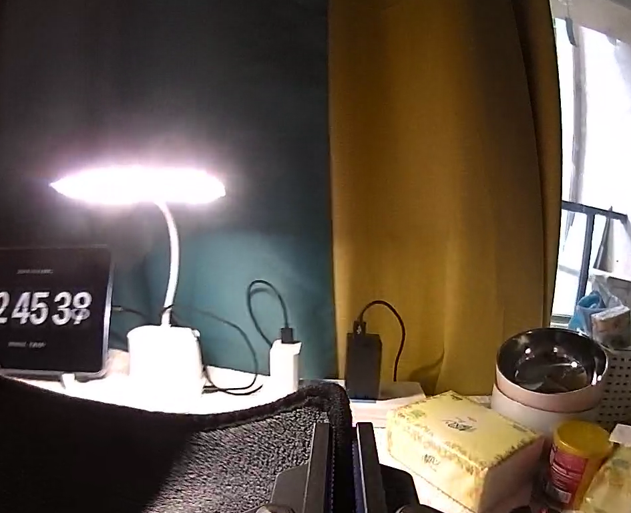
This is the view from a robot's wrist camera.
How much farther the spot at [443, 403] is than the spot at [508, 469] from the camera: 3.7 inches.
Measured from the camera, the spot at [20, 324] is 18.0 inches away.
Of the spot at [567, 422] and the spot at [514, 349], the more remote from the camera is the spot at [514, 349].
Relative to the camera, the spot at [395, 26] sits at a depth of 16.6 inches.
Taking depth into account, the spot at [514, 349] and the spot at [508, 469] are 5.9 inches apart.
